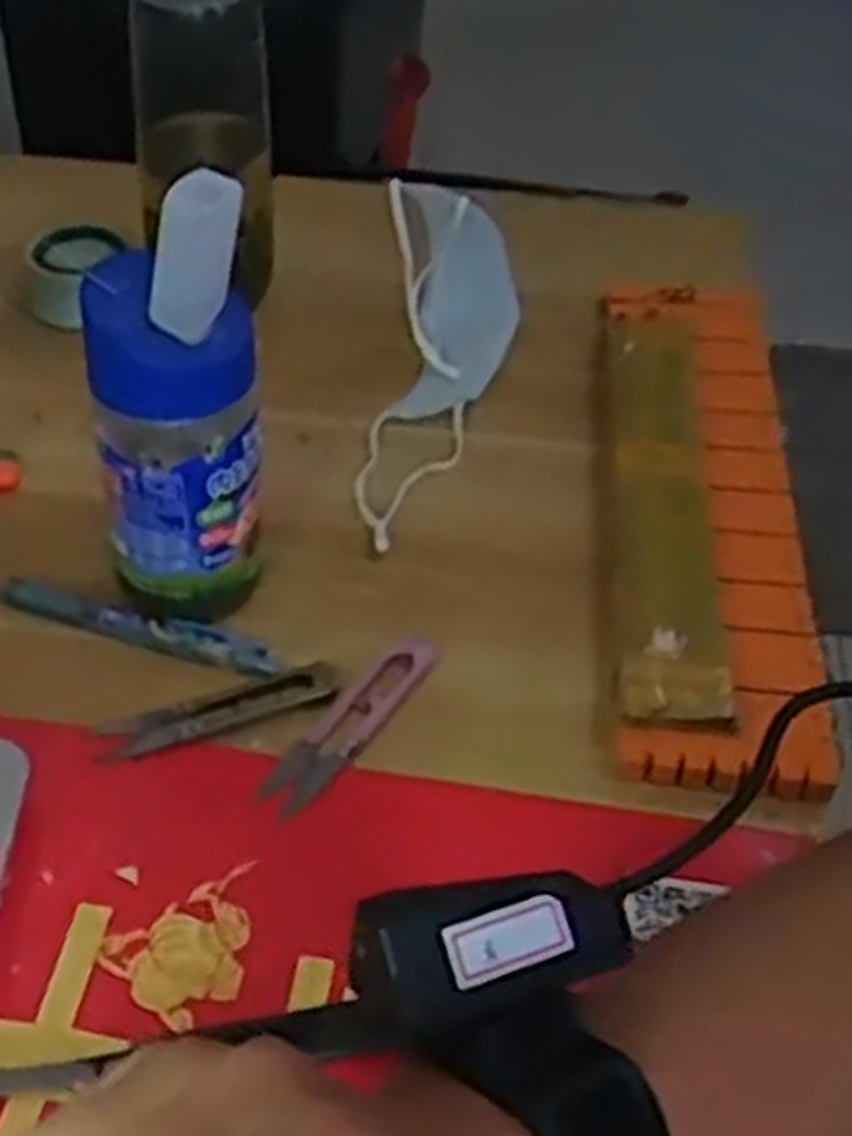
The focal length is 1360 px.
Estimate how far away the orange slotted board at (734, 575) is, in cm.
64.0
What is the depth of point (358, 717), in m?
0.542
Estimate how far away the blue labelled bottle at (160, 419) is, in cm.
54.2
